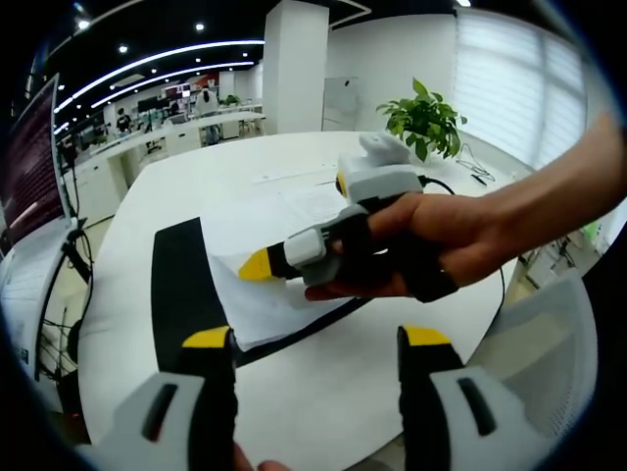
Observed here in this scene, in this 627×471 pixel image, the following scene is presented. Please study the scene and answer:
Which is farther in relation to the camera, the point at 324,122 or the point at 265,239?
the point at 324,122

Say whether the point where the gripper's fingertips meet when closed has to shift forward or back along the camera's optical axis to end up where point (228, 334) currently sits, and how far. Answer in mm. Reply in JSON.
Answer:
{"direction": "back", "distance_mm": 21}

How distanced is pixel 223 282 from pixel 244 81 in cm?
815.9

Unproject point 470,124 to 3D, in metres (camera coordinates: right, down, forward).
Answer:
(1.706, -1.227, 1.545)

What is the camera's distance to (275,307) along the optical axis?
239 mm

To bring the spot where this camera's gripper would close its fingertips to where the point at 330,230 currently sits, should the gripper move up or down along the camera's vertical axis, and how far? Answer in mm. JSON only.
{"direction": "up", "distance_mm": 63}

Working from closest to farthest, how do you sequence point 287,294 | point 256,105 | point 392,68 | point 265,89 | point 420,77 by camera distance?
point 287,294 → point 420,77 → point 392,68 → point 265,89 → point 256,105

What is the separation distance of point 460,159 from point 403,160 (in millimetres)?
1374

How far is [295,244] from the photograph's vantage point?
157 mm

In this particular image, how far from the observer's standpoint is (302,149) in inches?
31.17

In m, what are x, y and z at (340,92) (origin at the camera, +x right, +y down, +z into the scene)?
(0.403, -2.351, 2.804)

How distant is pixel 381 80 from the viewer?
7.161 ft

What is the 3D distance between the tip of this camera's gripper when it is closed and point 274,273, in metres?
0.073

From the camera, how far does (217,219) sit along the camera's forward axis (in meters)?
0.382

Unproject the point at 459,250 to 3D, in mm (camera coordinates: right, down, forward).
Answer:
(103, 11, 121)

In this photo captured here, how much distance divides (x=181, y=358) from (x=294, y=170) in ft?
1.931

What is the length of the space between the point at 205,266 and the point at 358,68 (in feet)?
11.306

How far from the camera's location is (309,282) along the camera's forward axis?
0.563 feet

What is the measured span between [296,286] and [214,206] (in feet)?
0.955

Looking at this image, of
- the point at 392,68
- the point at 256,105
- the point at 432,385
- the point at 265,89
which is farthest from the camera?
the point at 256,105

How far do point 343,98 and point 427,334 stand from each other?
3.565 m

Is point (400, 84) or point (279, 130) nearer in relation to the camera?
point (400, 84)

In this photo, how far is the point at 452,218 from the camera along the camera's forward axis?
119mm

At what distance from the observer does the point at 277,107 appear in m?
2.374

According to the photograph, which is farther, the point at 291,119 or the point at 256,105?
the point at 256,105

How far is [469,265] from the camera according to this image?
0.113 metres

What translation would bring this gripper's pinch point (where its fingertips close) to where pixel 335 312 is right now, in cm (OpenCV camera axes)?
(2.1, 3.7, 12.7)
